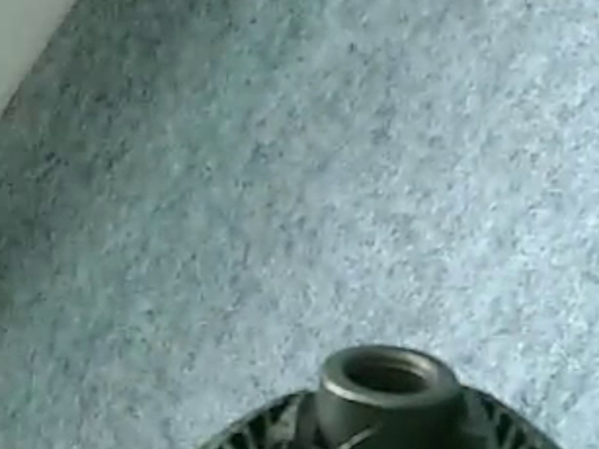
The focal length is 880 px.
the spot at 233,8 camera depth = 32.8 cm.
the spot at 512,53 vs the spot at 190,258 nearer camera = The spot at 512,53.
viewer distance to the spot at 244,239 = 28.1 cm.
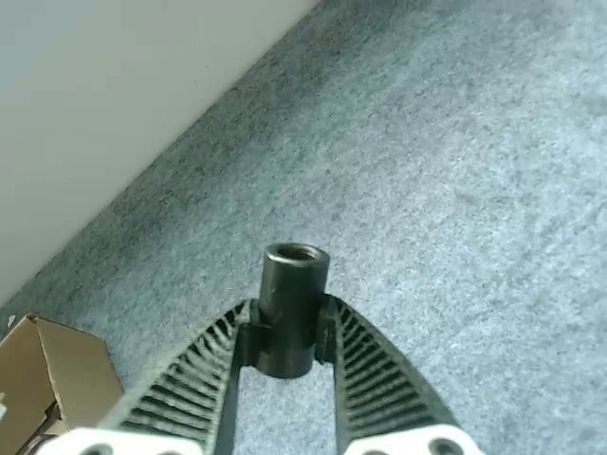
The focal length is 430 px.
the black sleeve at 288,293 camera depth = 11.1 cm.
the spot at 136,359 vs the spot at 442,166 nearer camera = The spot at 442,166.
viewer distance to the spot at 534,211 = 20.0 cm.
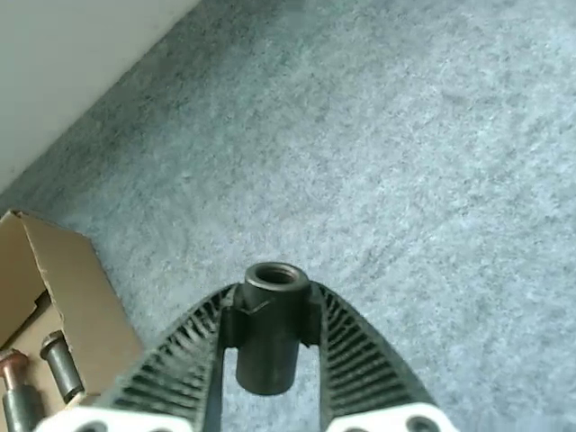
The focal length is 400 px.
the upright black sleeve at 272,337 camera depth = 11.5 cm.
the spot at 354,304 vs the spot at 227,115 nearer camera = The spot at 354,304.
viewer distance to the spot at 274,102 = 26.7 cm.
